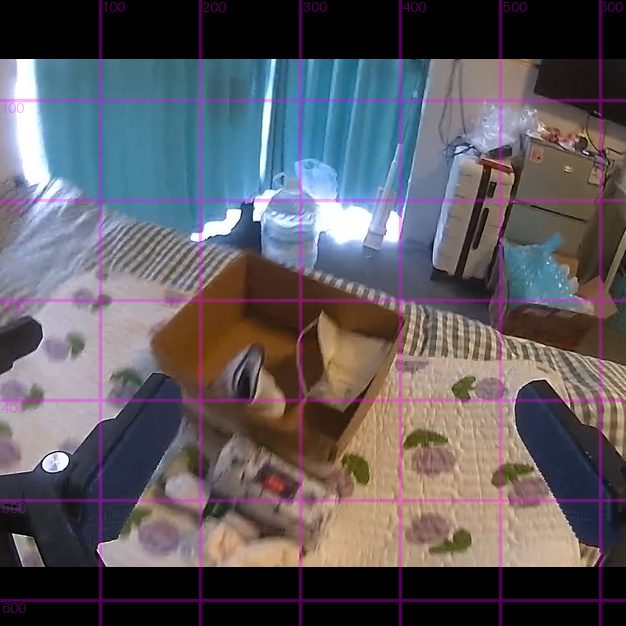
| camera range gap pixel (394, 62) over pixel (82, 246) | 4 ft |
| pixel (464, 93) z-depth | 6 ft |
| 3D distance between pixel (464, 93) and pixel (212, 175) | 5 ft |
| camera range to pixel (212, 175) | 6 ft |
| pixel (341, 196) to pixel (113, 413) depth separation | 6 ft |
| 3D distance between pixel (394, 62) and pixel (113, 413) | 7 ft |
